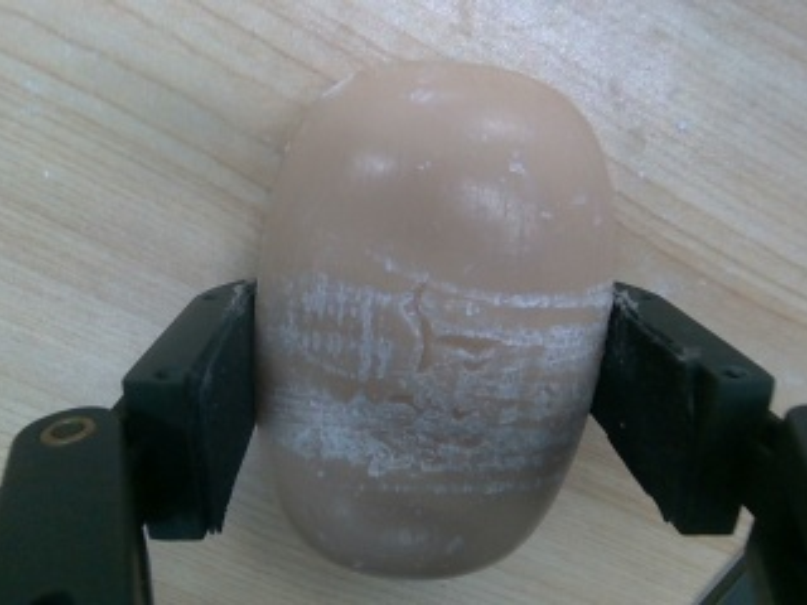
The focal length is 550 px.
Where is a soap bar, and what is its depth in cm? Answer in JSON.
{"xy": [435, 276], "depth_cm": 7.0}
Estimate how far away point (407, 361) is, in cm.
7.3
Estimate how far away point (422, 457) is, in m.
0.076
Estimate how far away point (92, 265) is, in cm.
10.5
